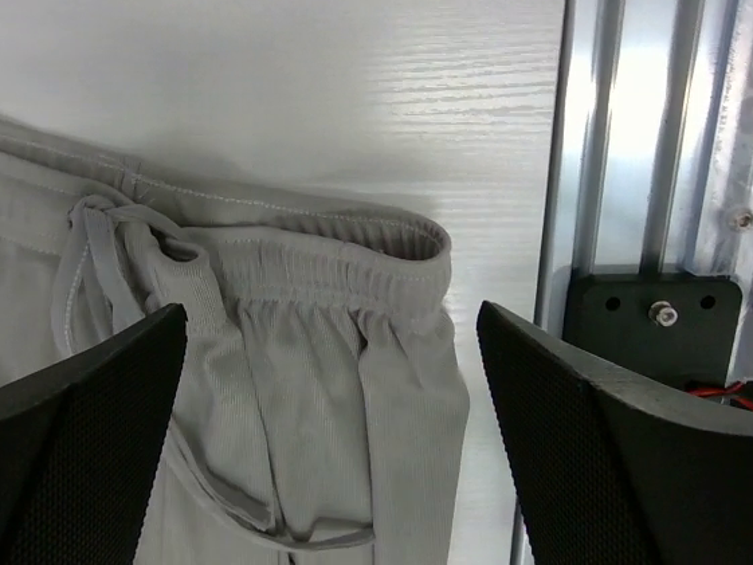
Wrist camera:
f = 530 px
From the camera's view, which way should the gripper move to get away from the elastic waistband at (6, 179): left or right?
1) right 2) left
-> 1
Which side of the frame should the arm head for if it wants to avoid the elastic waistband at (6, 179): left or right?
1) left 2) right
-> 2
